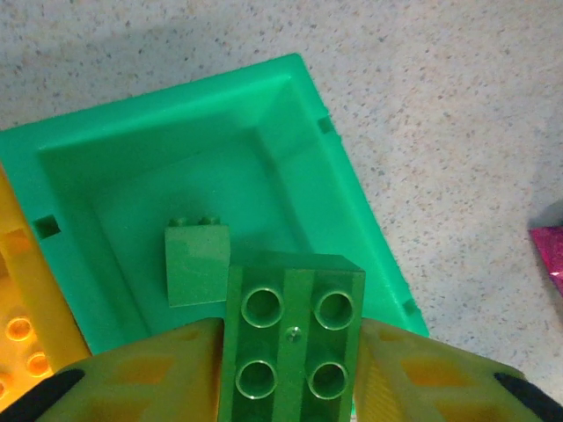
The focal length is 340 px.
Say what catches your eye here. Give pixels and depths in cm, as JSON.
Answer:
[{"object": "green brick", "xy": [290, 342], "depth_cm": 7.8}, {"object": "green bin", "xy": [290, 114], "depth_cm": 16.0}]

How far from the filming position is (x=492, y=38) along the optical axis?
30.6cm

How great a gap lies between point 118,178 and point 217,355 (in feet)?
0.423

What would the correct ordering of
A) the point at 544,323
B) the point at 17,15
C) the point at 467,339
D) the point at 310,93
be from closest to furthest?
the point at 310,93, the point at 17,15, the point at 467,339, the point at 544,323

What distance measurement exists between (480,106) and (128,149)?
28.4 centimetres

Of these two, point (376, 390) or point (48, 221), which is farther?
point (48, 221)

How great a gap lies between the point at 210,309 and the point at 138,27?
176 millimetres

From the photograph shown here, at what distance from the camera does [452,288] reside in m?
0.256

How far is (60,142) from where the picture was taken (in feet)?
0.380

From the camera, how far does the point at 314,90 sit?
0.493ft

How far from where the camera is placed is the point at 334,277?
0.078m

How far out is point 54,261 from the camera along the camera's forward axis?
110 millimetres

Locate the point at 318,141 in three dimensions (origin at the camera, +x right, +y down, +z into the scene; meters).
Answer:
(0.016, -0.031, 0.151)

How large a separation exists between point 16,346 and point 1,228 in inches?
2.22

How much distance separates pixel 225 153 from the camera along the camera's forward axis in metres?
0.211

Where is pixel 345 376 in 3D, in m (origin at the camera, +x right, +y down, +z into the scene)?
(0.015, 0.038, 0.078)

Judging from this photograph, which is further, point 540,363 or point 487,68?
point 487,68

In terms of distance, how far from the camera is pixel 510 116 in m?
0.300
